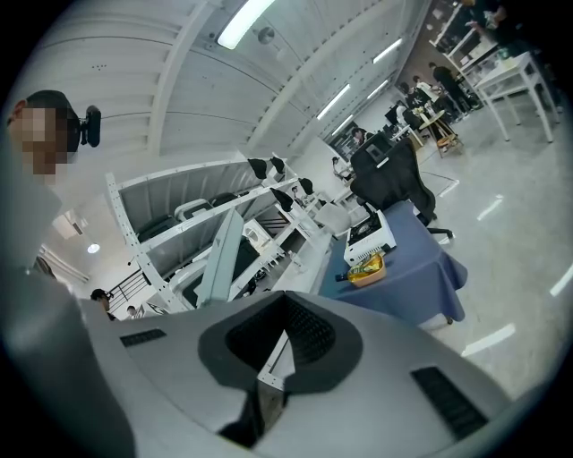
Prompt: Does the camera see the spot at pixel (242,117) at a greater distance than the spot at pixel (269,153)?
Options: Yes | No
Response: No

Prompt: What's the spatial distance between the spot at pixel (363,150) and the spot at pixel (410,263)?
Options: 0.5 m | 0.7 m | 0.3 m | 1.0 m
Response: 0.7 m

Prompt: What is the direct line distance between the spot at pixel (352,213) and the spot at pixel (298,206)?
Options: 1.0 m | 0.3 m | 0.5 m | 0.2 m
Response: 1.0 m

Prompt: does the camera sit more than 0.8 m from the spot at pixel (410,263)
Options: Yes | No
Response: No

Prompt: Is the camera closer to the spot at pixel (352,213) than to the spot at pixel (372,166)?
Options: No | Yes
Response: No

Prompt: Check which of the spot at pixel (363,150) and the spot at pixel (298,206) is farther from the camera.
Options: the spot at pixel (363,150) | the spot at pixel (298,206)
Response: the spot at pixel (298,206)

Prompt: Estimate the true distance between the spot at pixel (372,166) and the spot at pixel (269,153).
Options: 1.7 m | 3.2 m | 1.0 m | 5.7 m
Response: 3.2 m

